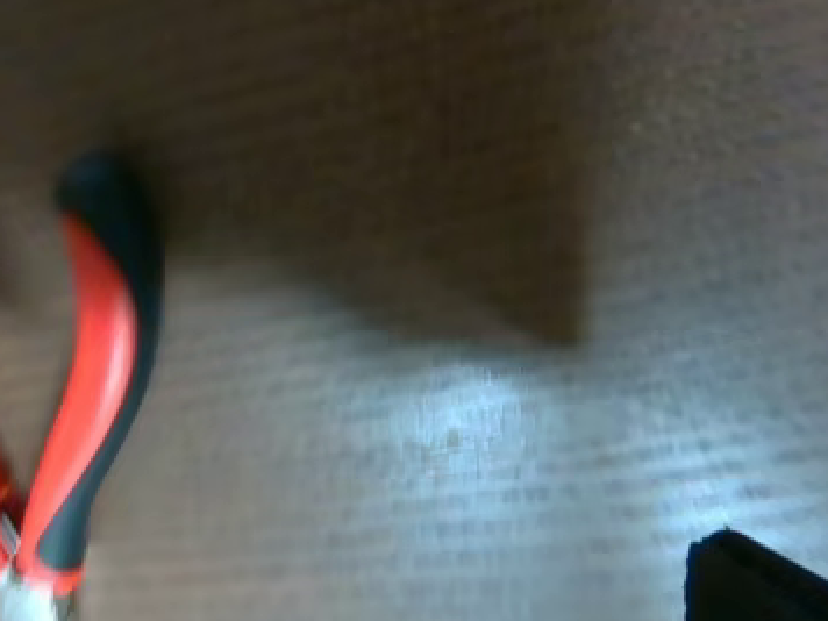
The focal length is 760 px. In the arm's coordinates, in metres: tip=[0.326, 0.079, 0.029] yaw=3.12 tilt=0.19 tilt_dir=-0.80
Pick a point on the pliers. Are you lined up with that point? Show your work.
Pliers: at (22, 533)
Spot straight below the gripper: (346, 424)
Error right in the image ≈ -0.059 m
Error up in the image ≈ -0.025 m
Image right, in the arm's axes = (cos(yaw), sin(yaw)) = (cos(3.12), sin(3.12)) = (-1.000, 0.022)
Image up, in the arm's axes = (-sin(yaw), cos(yaw)) = (-0.022, -1.000)
Move = error right × image right + error up × image up = -0.059 × (-1.000, 0.022) + (-0.025) × (-0.022, -1.000) = (0.060, 0.024) m
Target = tip + move = (0.326, 0.079) + (0.060, 0.024) = (0.386, 0.103) m
Distance to move = √(0.060² + 0.024²) = 0.065 m
Lined up (within 0.02 m)? 0.065 ≥ 0.02, so no
